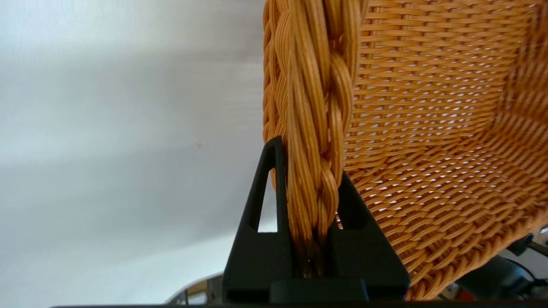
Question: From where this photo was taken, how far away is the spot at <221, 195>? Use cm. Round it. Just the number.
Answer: 23

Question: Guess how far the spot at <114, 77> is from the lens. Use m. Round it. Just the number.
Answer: 0.16

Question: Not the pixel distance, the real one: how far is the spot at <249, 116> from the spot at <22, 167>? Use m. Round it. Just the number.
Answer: 0.14

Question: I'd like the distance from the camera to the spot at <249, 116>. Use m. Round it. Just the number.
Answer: 0.22

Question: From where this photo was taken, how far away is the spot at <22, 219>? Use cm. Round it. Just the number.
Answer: 17

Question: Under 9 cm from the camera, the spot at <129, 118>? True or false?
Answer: False.

